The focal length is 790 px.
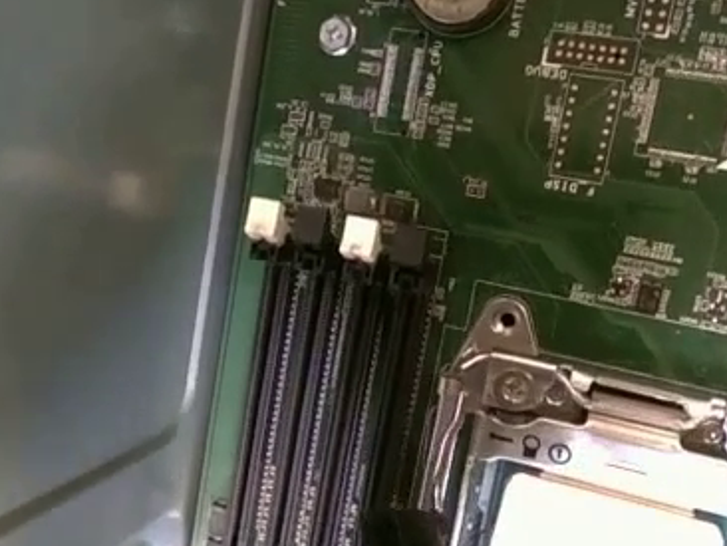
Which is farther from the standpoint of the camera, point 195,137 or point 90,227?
point 195,137

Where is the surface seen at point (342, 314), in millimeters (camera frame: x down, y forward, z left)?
(9, 169, 5)

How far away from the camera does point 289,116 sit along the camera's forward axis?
172 millimetres

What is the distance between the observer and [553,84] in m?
0.16

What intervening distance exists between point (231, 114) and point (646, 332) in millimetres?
97

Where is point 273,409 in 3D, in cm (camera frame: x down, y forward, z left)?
(3.1, 17.6, 2.0)

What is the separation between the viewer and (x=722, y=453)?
0.15 m

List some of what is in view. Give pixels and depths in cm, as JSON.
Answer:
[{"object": "green motherboard", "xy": [696, 227], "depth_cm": 15.1}, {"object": "cpu", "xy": [626, 535], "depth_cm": 15.2}]

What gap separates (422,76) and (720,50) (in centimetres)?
5.6

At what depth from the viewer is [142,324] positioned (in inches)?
6.01

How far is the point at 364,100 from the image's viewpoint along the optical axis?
0.548 ft

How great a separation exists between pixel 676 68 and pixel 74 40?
0.11m

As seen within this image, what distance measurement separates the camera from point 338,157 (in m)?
0.17

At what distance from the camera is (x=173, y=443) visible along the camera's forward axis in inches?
6.88

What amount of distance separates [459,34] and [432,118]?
1.7cm

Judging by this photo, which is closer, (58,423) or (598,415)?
(58,423)

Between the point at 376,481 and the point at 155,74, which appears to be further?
the point at 376,481

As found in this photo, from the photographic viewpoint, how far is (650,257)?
0.15 metres
